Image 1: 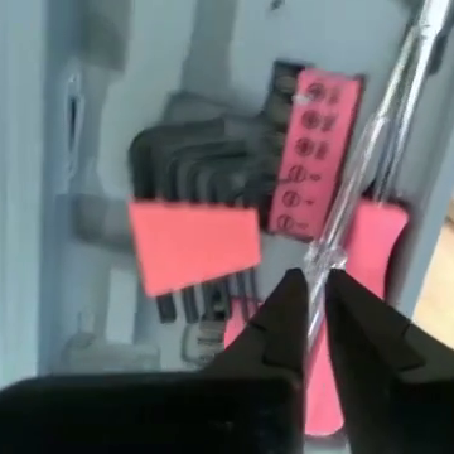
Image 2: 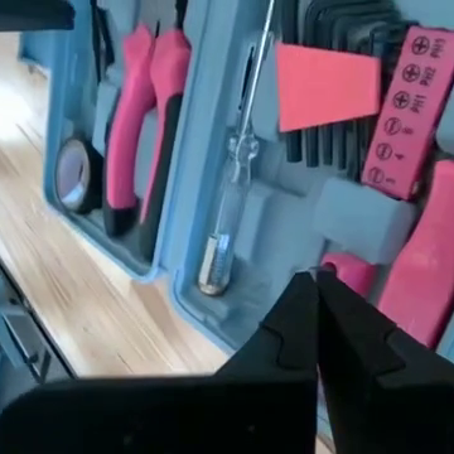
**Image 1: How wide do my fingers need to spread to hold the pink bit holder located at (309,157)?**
about 1.9 cm

